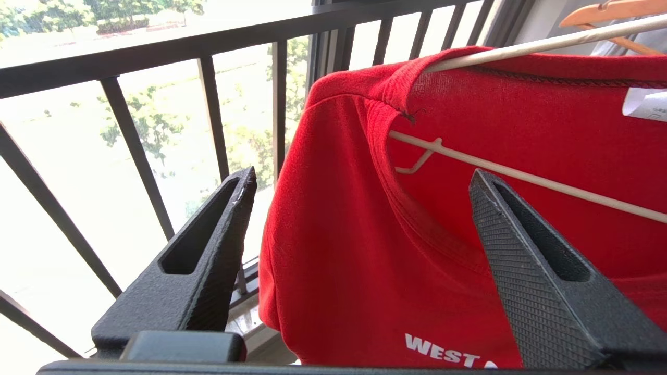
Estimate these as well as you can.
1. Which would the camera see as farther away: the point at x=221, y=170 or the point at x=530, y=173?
The point at x=221, y=170
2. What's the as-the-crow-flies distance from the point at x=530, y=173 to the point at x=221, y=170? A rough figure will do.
Approx. 0.72 m
